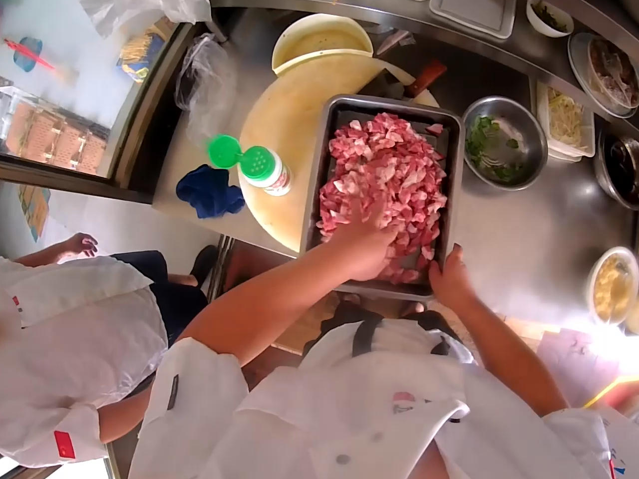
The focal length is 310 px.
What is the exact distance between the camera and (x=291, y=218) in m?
0.654

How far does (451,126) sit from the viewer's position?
56.7 cm

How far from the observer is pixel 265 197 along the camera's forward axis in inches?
25.69

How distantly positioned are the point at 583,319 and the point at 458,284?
591mm

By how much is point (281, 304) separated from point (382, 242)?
0.616 feet

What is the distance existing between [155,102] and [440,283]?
811mm

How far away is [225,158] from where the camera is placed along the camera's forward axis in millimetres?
479

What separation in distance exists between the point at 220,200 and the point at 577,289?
1.009 meters

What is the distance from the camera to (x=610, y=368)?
55.42 inches

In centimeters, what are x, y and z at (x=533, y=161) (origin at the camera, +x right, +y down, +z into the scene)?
(50.3, -18.8, 58.3)

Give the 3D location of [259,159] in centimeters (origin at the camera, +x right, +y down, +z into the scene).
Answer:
(-9.9, -12.7, 48.0)

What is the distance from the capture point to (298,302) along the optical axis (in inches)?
16.38

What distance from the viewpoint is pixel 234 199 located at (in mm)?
723

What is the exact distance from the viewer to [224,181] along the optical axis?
2.400 ft

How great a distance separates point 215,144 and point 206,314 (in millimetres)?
263

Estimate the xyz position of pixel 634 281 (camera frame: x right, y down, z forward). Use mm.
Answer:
(890, 137, 522)

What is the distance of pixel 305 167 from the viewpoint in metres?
0.646

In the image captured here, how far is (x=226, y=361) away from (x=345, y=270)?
0.684ft
